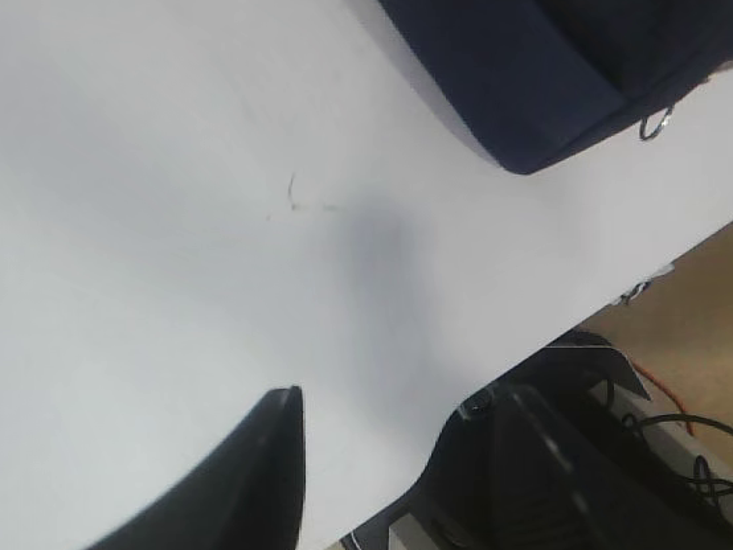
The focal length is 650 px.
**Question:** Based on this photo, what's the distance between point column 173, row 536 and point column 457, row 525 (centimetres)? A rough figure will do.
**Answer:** 82

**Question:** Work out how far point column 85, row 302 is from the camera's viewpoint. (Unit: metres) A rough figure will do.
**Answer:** 0.35

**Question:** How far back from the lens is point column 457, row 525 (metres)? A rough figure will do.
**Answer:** 0.83

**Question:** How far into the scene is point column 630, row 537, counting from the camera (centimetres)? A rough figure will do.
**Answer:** 7

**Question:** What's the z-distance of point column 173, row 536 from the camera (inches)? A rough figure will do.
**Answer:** 3

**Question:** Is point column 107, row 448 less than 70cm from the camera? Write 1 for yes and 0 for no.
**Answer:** 1

